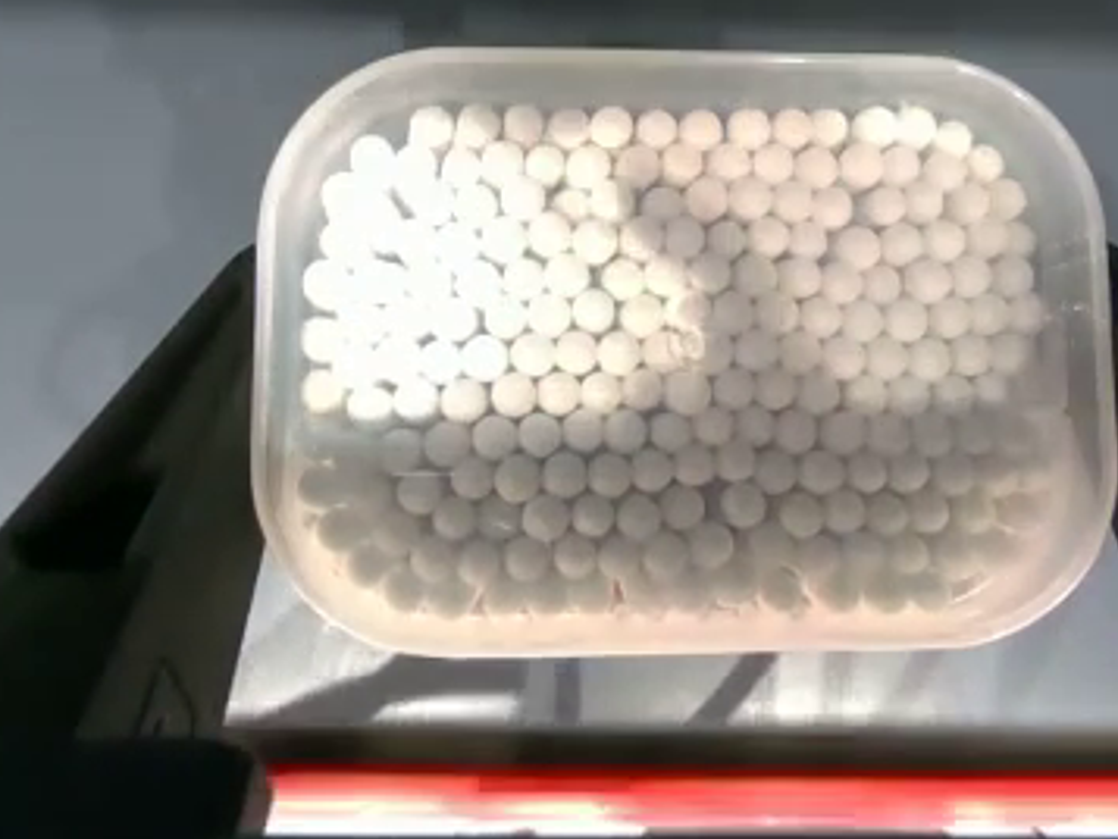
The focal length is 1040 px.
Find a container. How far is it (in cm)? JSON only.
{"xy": [1019, 446], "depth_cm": 10.9}
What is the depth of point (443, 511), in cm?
10.3
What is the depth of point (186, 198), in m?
0.194
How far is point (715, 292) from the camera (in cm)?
10.7
